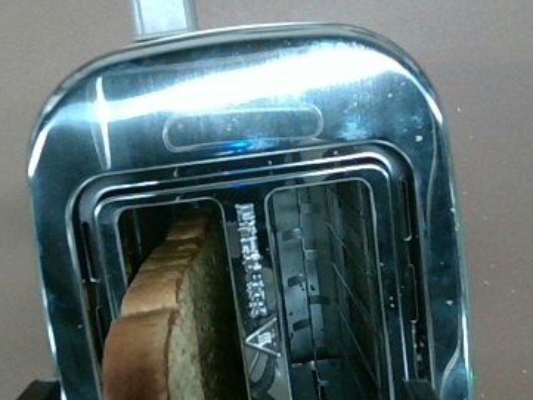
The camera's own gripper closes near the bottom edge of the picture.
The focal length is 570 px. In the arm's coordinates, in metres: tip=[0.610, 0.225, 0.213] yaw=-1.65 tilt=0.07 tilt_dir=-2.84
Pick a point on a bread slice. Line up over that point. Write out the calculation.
Bread slice: at (173, 387)
Going straight down, the gripper lands at: (237, 330)
Offset right in the picture ~ -0.018 m
Offset up in the picture ~ -0.001 m
Picture right, in the arm's axes = (cos(yaw), sin(yaw)) = (cos(-1.65), sin(-1.65)) = (-0.079, -0.997)
Picture up, in the arm's axes = (-sin(yaw), cos(yaw)) = (0.997, -0.079)
Move = offset right * picture right + offset up * picture up = -0.018 * (-0.079, -0.997) + (-0.001) * (0.997, -0.079) = (0.000, 0.018) m
Target = tip + move = (0.610, 0.225) + (0.000, 0.018) = (0.610, 0.243) m
Distance to move = sqrt(0.000**2 + 0.018**2) = 0.018 m
Lined up before the move (within 0.02 m)? 0.018 < 0.02, so yes
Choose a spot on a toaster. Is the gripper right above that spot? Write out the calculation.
Toaster: at (301, 132)
Going straight down, the gripper lands at: (237, 330)
Offset right in the picture ~ 0.024 m
Offset up in the picture ~ 0.071 m
Picture right, in the arm's axes = (cos(yaw), sin(yaw)) = (cos(-1.65), sin(-1.65)) = (-0.079, -0.997)
Picture up, in the arm's axes = (-sin(yaw), cos(yaw)) = (0.997, -0.079)
Move = offset right * picture right + offset up * picture up = 0.024 * (-0.079, -0.997) + 0.071 * (0.997, -0.079) = (0.069, -0.030) m
Target = tip + move = (0.610, 0.225) + (0.069, -0.030) = (0.679, 0.195) m
Distance to move = sqrt(0.069**2 + (-0.030)**2) = 0.075 m
Lined up (within 0.02 m)? 0.075 >= 0.02, so no
